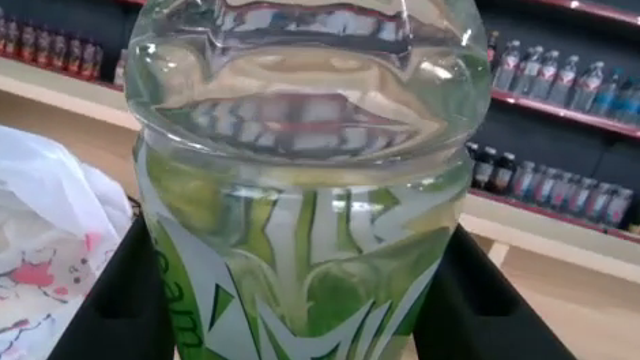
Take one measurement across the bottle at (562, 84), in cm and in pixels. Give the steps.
Real size ≈ 19.1 cm
Endpoints: (555, 104), (573, 56)
Size in the image = √((573 − 555)² + (104 − 56)²) = 51 px
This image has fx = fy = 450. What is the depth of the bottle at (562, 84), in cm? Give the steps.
Depth = focal length × real size / size in the image = 450 × 19.1 / 51 = 168.5 cm
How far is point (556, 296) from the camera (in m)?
0.62
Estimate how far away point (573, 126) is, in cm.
183.8
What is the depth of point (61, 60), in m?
2.01
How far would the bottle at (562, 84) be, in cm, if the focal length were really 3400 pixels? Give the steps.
Depth = focal length × real size / size in the image = 3400 × 19.1 / 51 = 1273.3 cm
